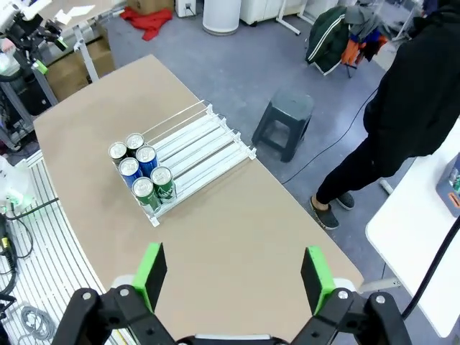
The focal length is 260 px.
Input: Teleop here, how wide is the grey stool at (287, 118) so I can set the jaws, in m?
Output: Just about 0.297 meters.
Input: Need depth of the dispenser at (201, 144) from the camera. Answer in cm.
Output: Approximately 81.5 centimeters.
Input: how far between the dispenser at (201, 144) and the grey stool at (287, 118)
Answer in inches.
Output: It comes to 35.3 inches.
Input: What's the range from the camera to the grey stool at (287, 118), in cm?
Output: I'd say 154.2 centimeters.
